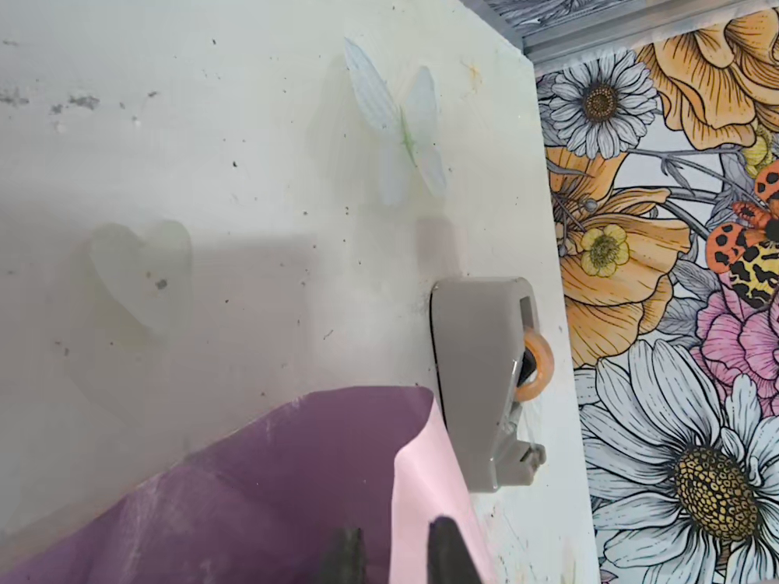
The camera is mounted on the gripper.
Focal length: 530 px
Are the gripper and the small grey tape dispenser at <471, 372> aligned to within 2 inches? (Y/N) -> N.
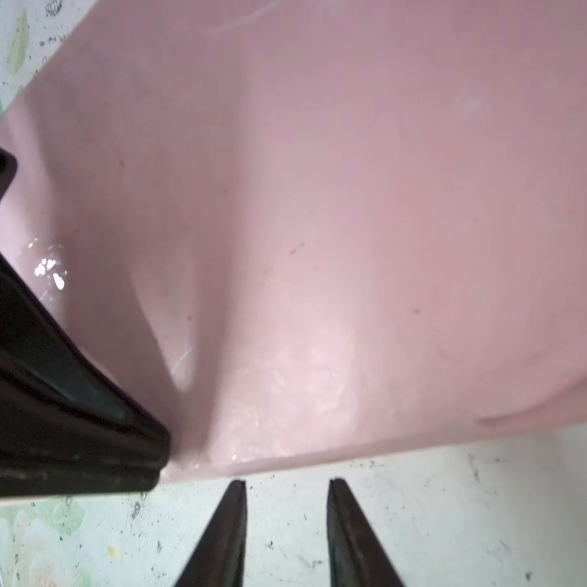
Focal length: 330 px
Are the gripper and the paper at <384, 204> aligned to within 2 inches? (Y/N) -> N.
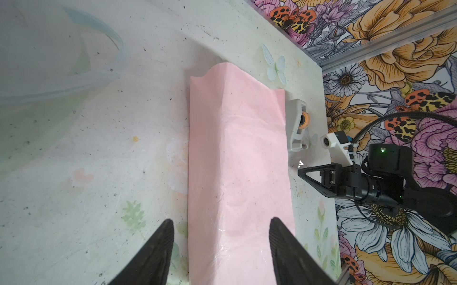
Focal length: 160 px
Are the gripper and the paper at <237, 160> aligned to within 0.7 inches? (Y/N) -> N.
